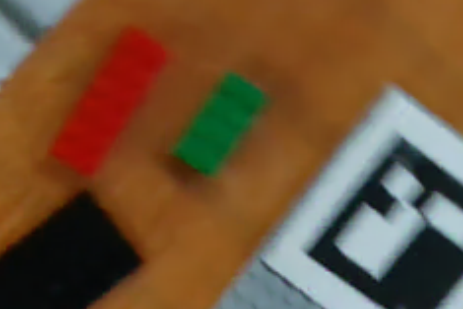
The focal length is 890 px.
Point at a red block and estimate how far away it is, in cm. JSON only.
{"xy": [121, 85], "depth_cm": 28.1}
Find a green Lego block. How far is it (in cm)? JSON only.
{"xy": [235, 105], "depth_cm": 28.3}
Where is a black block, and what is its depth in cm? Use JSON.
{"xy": [52, 276], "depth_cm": 29.4}
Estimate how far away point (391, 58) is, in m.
0.290
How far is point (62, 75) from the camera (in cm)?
29.2
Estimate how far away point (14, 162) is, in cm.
29.5
